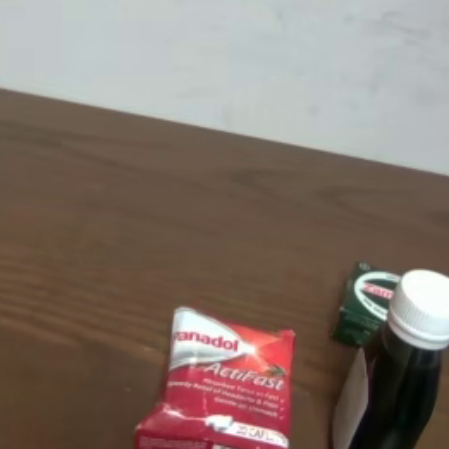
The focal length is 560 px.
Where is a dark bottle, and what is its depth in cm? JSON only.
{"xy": [389, 391], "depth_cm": 24.0}
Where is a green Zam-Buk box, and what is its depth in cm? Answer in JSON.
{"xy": [370, 286], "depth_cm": 37.3}
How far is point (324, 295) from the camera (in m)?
0.40
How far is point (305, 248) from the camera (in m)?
0.45
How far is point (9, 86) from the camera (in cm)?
63.1
